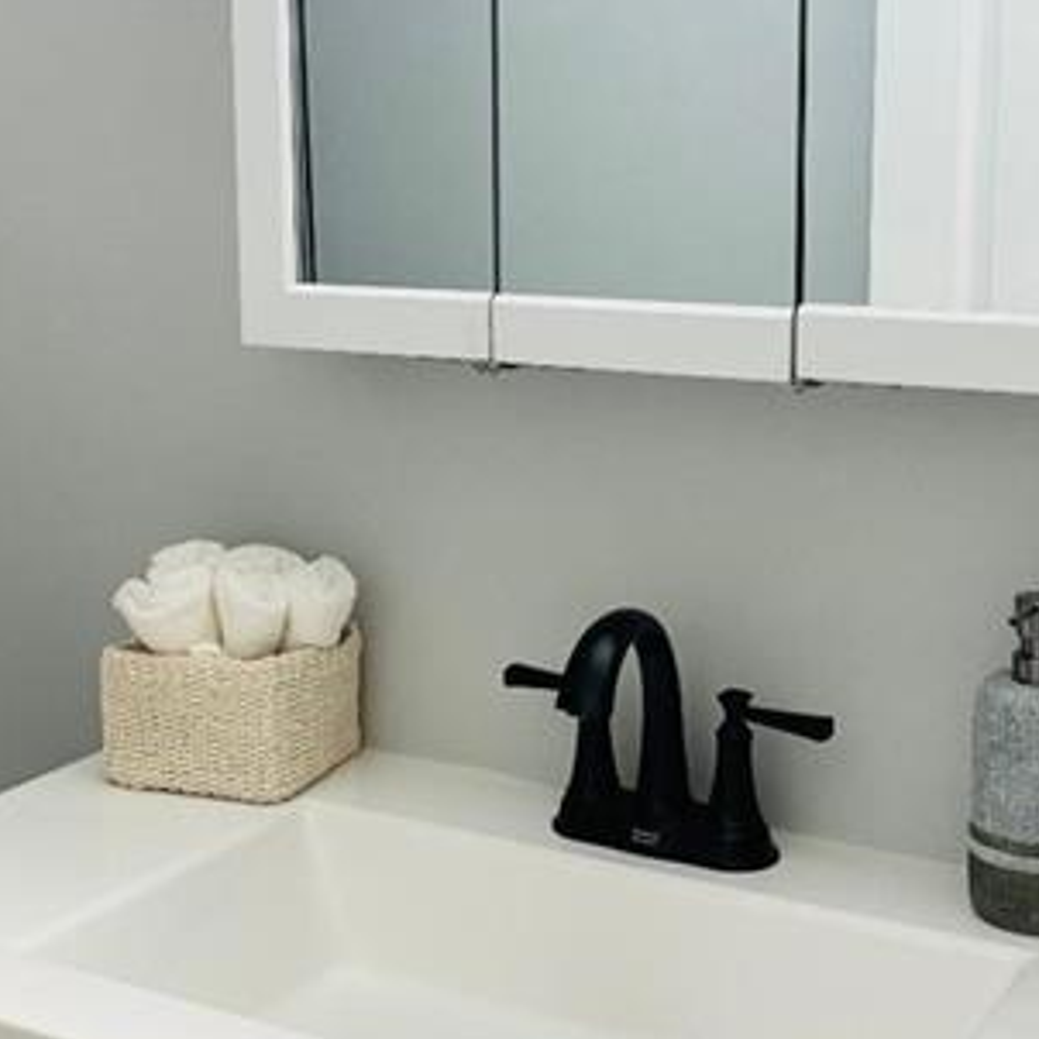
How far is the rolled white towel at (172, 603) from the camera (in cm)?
145.3
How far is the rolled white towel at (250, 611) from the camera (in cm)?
144.5
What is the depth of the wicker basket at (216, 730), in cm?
143.1
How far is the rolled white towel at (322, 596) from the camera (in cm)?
145.9
